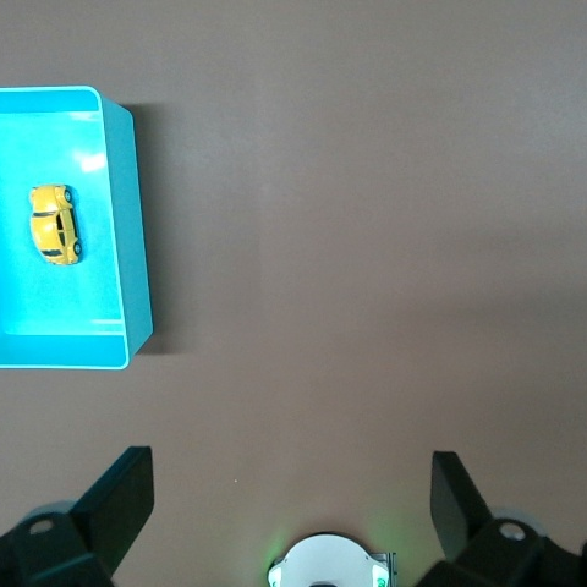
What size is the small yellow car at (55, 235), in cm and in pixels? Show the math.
Real size ≈ 10.4 cm
Opposite edges: (46, 184), (61, 265)
Size in pixels = sqrt((61 - 46)^2 + (265 - 184)^2) = 82 px
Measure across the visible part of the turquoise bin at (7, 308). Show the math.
Real size ≈ 32.7 cm
Opposite edges: (40, 88), (40, 367)
Size in pixels = 367 - 88 = 279 px
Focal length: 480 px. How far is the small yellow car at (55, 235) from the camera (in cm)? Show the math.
Distance = focal length * real size / size in pixels = 480 * 10.4 / 82 = 60.9 cm
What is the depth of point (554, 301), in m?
0.629
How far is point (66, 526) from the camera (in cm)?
10.7
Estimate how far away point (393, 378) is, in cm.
66.6
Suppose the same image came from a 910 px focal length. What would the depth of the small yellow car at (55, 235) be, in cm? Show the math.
Distance = focal length * real size / size in pixels = 910 * 10.4 / 82 = 115.4 cm
